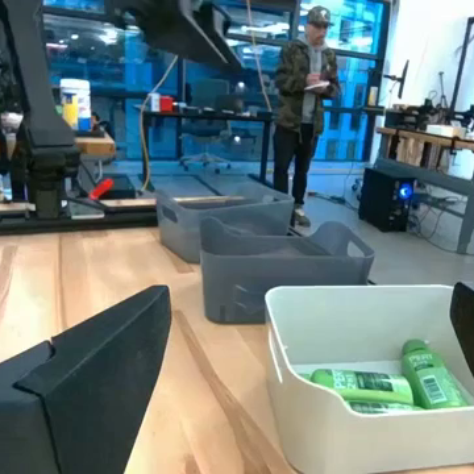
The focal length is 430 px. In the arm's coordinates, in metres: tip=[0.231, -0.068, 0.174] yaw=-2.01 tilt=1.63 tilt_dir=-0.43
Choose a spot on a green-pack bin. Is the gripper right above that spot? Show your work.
Green-pack bin: at (310, 310)
Where the gripper would land: below the image
Offset right in the image ≈ 0.022 m
Offset up in the image ≈ 0.248 m
Image right, in the arm's axes = (cos(yaw), sin(yaw)) = (cos(-2.01), sin(-2.01)) = (-0.425, -0.905)
Image up, in the arm's axes = (-sin(yaw), cos(yaw)) = (0.905, -0.425)
Move = offset right × image right + offset up × image up = 0.022 × (-0.425, -0.905) + 0.248 × (0.905, -0.425) = (0.215, -0.125) m
Target = tip + move = (0.231, -0.068) + (0.215, -0.125) = (0.446, -0.193) m
Length of the move = √(0.215² + (-0.125)²) = 0.249 m
Lined up (within 0.02 m)? 0.249 ≥ 0.02, so no
